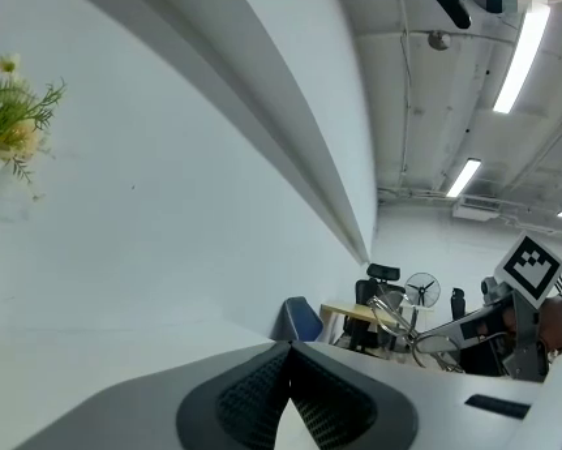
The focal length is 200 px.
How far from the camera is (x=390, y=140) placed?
275.2cm

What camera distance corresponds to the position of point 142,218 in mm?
362

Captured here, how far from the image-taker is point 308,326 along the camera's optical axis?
1037 millimetres

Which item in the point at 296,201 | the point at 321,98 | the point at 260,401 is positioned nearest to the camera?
the point at 260,401

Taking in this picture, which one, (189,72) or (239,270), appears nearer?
(189,72)

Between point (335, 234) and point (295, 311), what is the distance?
96.5 cm

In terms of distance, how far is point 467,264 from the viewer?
338.3 centimetres

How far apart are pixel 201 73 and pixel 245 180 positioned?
13.39 inches

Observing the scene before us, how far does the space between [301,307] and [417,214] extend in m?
4.526

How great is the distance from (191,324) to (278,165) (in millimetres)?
661

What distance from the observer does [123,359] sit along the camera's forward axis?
22.9cm

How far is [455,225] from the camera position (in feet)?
12.292

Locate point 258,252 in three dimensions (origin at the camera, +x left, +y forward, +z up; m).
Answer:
(0.084, 0.737, -0.103)

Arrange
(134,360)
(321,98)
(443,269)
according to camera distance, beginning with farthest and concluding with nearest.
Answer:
(443,269)
(321,98)
(134,360)

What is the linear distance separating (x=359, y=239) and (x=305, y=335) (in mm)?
1655

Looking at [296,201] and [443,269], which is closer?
[296,201]

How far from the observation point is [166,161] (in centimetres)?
39.9

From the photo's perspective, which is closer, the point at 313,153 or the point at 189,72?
the point at 189,72

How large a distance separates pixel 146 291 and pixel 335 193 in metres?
1.165

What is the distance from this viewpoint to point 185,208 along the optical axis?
456 millimetres

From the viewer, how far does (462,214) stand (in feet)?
11.633

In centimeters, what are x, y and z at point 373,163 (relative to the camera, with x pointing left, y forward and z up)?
(-145.9, 290.4, 99.4)

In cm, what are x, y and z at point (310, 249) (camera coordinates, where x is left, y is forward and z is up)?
(-19.0, 123.0, -15.7)
